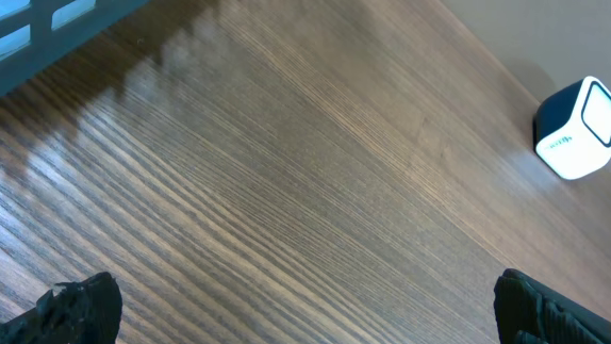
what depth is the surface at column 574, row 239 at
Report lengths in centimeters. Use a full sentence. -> As far as I can tell, the surface at column 574, row 239 is 43.8 cm from the camera.
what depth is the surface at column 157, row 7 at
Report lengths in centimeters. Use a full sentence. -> As far as I can tell, the surface at column 157, row 7 is 24.5 cm from the camera.
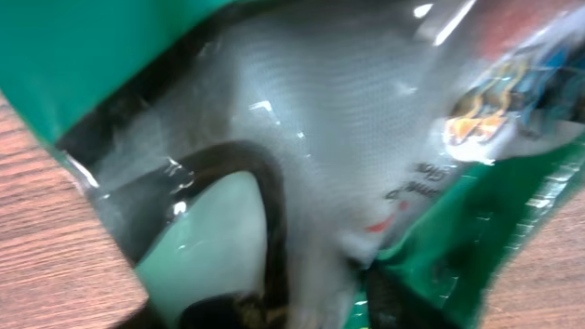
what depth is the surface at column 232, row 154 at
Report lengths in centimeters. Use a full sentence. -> As far as I can tell, the surface at column 232, row 154 is 7.4 cm from the camera.
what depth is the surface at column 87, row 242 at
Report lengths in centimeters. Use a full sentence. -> As far as I can tell, the surface at column 87, row 242 is 8.7 cm from the camera.
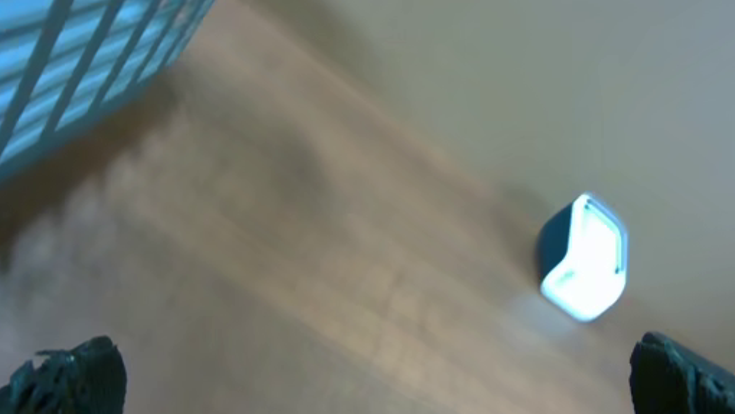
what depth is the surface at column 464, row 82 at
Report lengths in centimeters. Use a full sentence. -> As far as I can tell, the surface at column 464, row 82 is 59.0 cm from the camera.
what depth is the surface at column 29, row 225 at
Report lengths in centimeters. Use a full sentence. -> As far as I can tell, the surface at column 29, row 225 is 25.0 cm from the camera.
